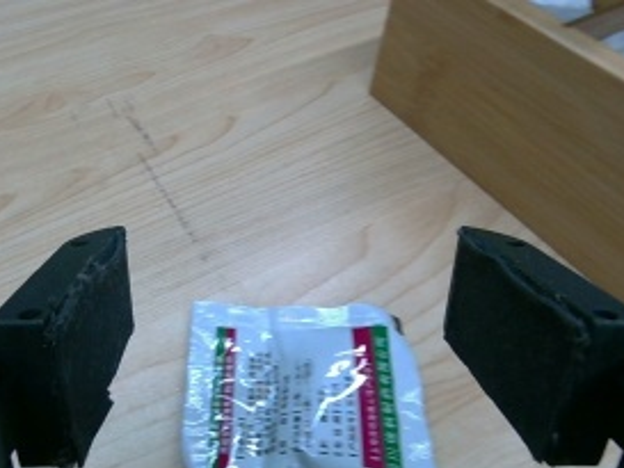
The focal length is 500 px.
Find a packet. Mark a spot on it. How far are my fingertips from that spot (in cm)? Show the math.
Where the fingertips would meet: pixel (300, 283), depth ≈ 11.2 cm
Packet: pixel (305, 402), depth ≈ 16.1 cm
Forward = object depth − fingertip depth = 16.1 − 11.2 = 4.9 cm
Right of the fingertips ≈ 0.6 cm
Down from the fingertips ≈ 4.0 cm
Straight-line distance = √(forward² + right² + down²) = √(4.9² + 0.6² + 4.0²) = 6.4 cm
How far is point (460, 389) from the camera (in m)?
0.178
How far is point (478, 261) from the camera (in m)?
0.084
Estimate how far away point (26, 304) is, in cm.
6.8
